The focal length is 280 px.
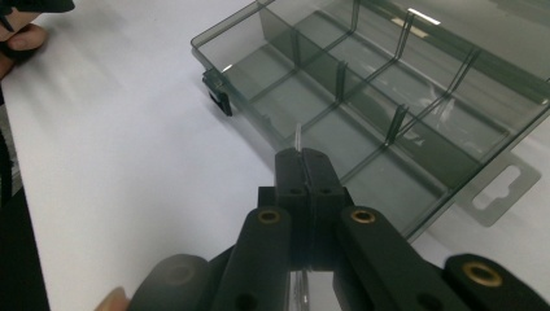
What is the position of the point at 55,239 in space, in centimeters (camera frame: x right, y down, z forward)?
(-15.7, 6.0, 20.1)

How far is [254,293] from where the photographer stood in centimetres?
4.9

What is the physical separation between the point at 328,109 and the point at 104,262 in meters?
0.19

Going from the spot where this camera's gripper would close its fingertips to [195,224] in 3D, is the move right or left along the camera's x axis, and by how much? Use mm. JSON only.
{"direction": "left", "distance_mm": 62}

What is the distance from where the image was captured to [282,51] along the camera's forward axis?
24.1cm

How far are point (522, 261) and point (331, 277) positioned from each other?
3.99 inches

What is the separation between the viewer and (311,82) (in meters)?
0.23

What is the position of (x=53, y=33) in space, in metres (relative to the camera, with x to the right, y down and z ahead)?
(-0.253, -0.142, 0.321)

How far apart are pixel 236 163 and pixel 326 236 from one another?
13.3 cm

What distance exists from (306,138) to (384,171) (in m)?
0.06

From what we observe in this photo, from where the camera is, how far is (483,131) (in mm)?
185

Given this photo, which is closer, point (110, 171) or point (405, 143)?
point (405, 143)

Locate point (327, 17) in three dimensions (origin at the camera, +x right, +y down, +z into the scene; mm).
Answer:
(50, -128, 259)

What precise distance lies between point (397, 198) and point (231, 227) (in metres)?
0.11

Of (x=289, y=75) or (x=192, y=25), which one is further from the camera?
(x=192, y=25)

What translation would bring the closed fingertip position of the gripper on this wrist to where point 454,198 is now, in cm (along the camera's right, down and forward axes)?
(7.7, 1.2, 2.1)

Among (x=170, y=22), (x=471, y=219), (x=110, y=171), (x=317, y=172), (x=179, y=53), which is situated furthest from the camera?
(x=170, y=22)

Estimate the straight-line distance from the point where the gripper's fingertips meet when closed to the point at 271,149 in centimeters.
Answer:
9.5

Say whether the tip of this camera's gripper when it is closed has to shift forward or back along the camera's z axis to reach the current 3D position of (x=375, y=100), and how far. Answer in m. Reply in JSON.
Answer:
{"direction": "forward", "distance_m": 0.062}

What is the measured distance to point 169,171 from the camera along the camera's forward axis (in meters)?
0.21

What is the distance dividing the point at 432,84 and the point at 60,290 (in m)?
0.29

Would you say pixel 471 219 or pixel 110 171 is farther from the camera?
pixel 110 171

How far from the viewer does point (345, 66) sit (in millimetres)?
179

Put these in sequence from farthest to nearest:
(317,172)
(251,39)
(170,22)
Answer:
(170,22)
(251,39)
(317,172)

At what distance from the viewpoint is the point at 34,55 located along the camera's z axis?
12.10 inches

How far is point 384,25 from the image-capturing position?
219mm

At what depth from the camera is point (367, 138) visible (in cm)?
19.6
